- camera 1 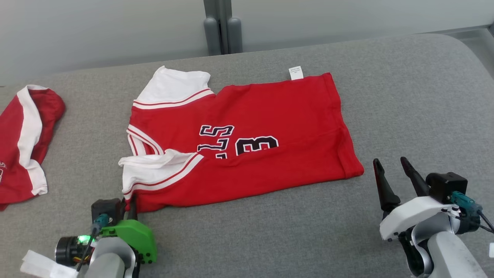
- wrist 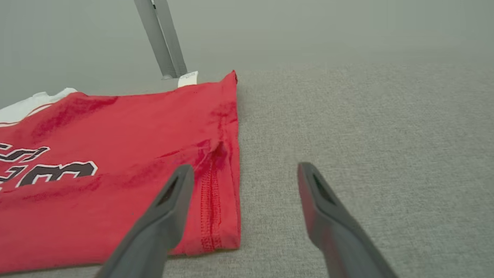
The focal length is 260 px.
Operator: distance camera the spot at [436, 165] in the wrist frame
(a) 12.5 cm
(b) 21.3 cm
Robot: (b) 21.3 cm
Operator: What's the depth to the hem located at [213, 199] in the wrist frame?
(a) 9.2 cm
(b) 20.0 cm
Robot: (b) 20.0 cm
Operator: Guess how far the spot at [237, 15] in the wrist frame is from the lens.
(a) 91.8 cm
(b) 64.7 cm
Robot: (b) 64.7 cm
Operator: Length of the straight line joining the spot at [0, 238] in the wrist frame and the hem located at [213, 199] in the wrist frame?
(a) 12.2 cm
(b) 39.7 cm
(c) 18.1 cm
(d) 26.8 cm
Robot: (c) 18.1 cm
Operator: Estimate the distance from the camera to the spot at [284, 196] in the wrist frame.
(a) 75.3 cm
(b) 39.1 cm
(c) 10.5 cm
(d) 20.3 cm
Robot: (d) 20.3 cm
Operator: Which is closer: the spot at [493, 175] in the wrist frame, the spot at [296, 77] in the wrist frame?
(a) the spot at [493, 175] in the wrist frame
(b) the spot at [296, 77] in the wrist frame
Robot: (a) the spot at [493, 175] in the wrist frame
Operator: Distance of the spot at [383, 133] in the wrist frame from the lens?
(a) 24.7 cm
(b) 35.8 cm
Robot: (a) 24.7 cm
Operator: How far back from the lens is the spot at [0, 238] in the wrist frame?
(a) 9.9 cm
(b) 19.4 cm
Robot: (b) 19.4 cm
